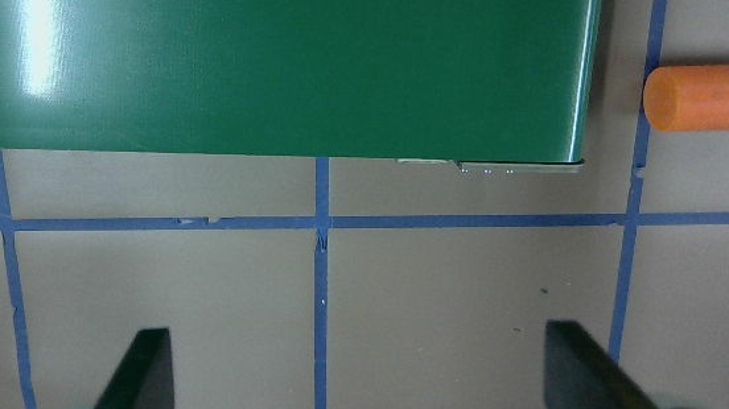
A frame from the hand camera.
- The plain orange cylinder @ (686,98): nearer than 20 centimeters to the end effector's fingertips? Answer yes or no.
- no
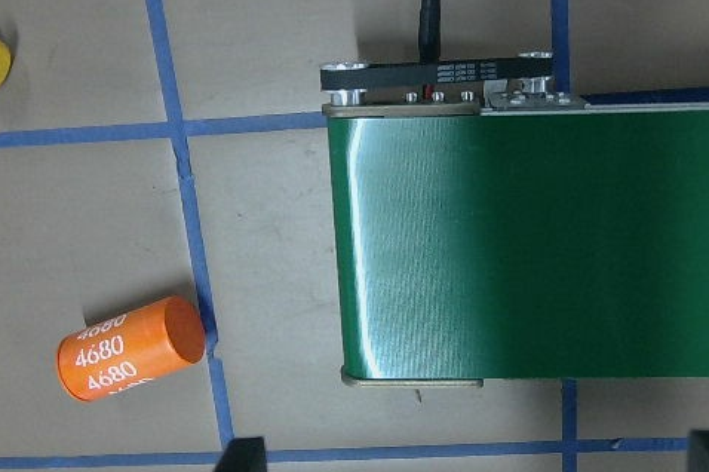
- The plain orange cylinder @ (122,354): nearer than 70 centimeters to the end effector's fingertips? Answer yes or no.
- yes
